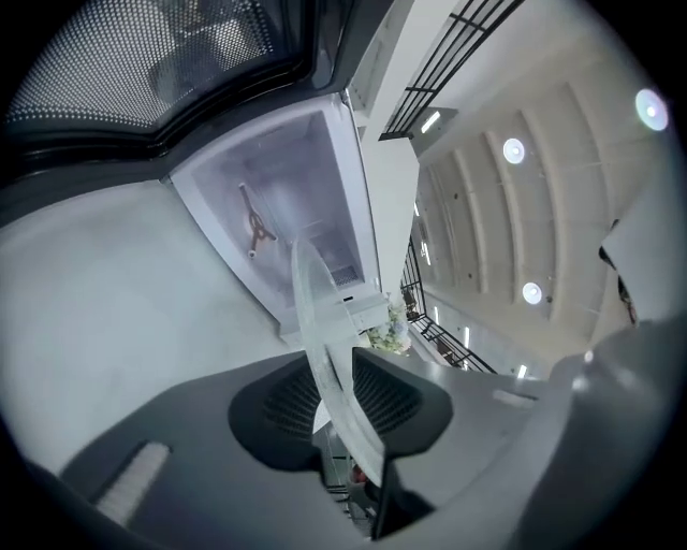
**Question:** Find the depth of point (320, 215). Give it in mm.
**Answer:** 485 millimeters.

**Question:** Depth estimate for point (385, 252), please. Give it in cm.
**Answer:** 373.5 centimeters.

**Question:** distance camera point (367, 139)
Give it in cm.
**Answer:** 301.2 centimeters.

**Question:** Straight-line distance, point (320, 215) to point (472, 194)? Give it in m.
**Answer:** 6.384 meters.

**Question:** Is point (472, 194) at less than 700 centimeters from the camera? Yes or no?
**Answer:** Yes.

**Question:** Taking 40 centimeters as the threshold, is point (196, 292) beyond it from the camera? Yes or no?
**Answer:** No.

